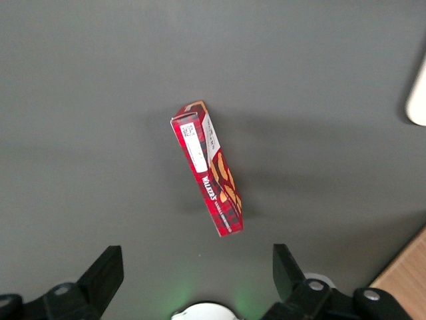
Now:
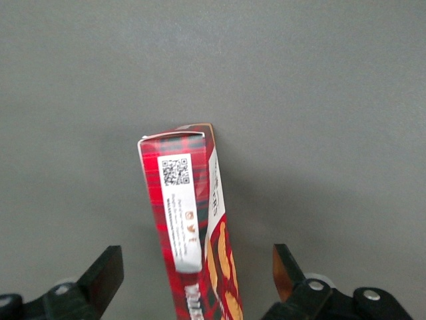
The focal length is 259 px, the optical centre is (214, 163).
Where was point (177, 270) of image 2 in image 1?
[197, 172]
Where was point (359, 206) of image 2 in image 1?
[294, 130]
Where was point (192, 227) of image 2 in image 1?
[199, 152]
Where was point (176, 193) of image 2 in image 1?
[190, 139]
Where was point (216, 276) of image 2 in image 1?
[218, 176]
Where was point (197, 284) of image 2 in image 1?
[206, 176]
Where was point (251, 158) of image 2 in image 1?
[228, 114]
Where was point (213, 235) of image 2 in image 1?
[214, 159]
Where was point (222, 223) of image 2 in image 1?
[219, 153]
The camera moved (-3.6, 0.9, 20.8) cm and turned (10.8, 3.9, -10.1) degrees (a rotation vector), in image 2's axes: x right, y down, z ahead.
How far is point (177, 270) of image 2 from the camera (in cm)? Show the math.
Match in image 1: (197, 172)
Lens distortion: small
Without the rotation = (197, 172) rotated by (-10.8, -3.9, 10.1) degrees = (173, 217)
Shift in y = 217 - 270 = -53 px
Pixels from centre = 217 - 163 = 54 px
Depth = (focal length * move down - pixels from centre * move ahead) / shift = (259 * 0.9 - 54 * 20.8) / (-53) = (233.1 - 1123.2) / (-53) = -890.1 / (-53) = 16.8 cm
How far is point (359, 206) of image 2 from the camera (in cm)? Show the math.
Match in image 1: (294, 130)
Lens distortion: small
Without the rotation = (294, 130) rotated by (-10.8, -3.9, 10.1) degrees = (275, 192)
Shift in x = 275 - 359 = -84 px
Pixels from centre = 275 - 214 = 61 px
Depth = (focal length * move right - pixels from centre * move ahead) / shift = (259 * (-3.6) - 61 * 20.8) / (-84) = (-932.4 - 1268.8) / (-84) = -2201.2 / (-84) = 26.2 cm
